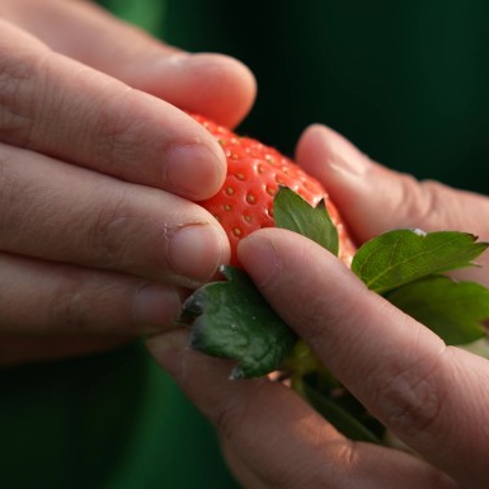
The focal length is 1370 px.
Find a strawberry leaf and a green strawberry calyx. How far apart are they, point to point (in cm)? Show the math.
Strawberry leaf: at (413, 257), depth ≈ 22.8 cm
Green strawberry calyx: at (384, 273), depth ≈ 23.0 cm
Difference across the image ≈ 0.5 cm
Depth difference = 23.0 - 22.8 = 0.2 cm
Total distance = sqrt(difference across the image^2 + depth difference^2) = sqrt(0.5^2 + 0.2^2) = 0.5 cm
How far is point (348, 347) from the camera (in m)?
0.222
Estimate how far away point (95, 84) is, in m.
0.245
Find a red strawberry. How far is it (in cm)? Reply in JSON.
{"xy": [261, 188], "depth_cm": 23.9}
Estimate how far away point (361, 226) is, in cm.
26.8
